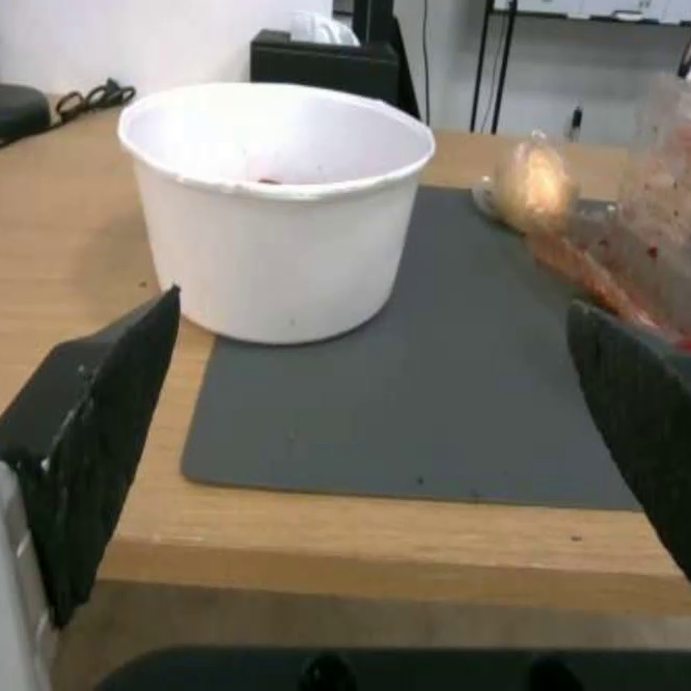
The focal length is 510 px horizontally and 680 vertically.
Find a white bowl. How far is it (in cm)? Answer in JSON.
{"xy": [289, 261], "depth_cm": 31.3}
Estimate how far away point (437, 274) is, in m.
0.448
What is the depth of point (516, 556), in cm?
25.0
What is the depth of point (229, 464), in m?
0.275
